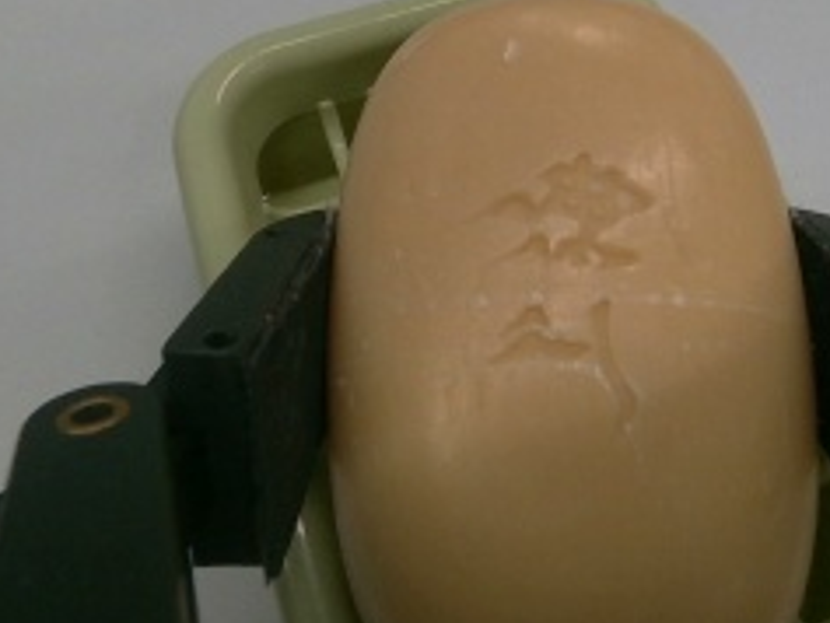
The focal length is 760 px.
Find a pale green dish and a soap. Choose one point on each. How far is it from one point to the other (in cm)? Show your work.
Pale green dish: pixel (271, 110), depth ≈ 12.9 cm
Soap: pixel (576, 460), depth ≈ 7.1 cm
Difference across the image ≈ 6.1 cm
Depth difference = 12.9 − 7.1 = 5.8 cm
Straight-line distance = √(difference across the image² + depth difference²) = √(6.1² + 5.8²) = 8.4 cm
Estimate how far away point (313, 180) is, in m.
0.142
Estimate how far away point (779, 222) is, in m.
0.087
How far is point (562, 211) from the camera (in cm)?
7.9
